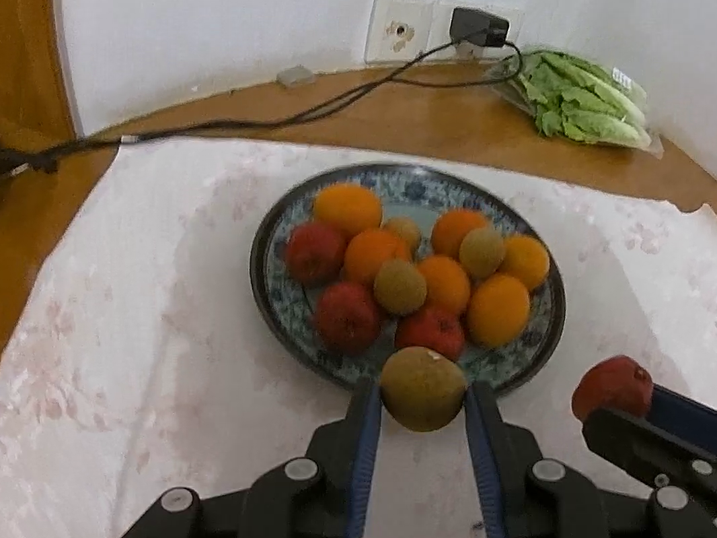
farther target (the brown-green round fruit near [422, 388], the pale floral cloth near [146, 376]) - The pale floral cloth
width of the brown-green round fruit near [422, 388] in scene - 1 inch
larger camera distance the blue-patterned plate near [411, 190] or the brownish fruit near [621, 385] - The blue-patterned plate
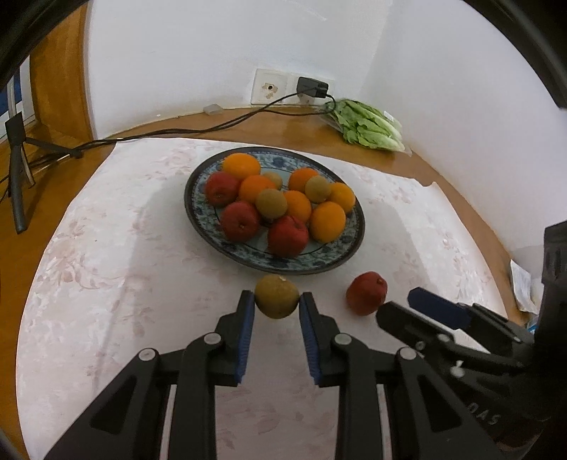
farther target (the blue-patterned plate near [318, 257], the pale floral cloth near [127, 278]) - The blue-patterned plate
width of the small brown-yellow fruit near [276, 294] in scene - 1 inch
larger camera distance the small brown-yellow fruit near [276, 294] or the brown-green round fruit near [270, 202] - The brown-green round fruit
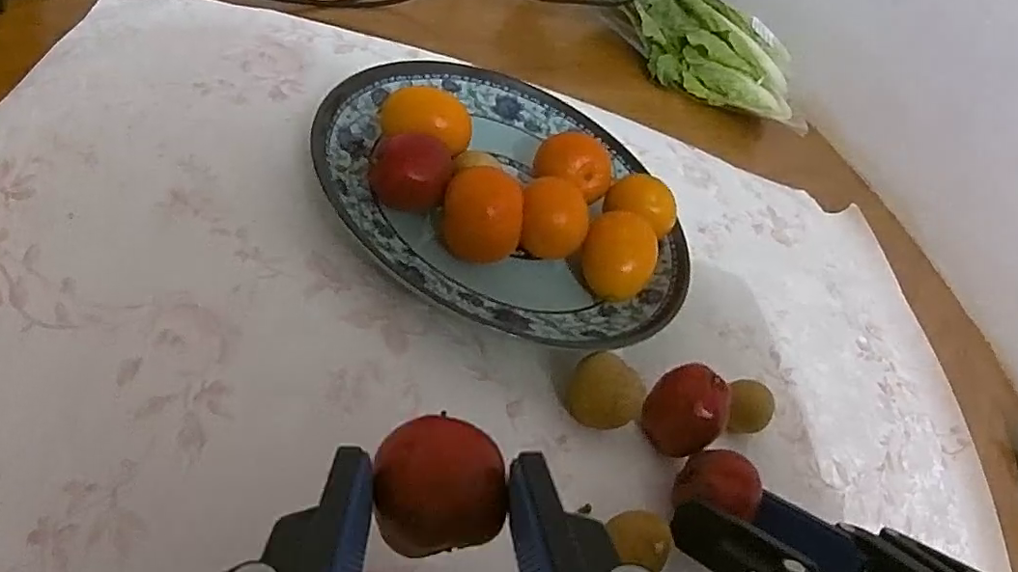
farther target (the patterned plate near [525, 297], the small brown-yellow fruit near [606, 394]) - The patterned plate
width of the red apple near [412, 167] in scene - 1 inch
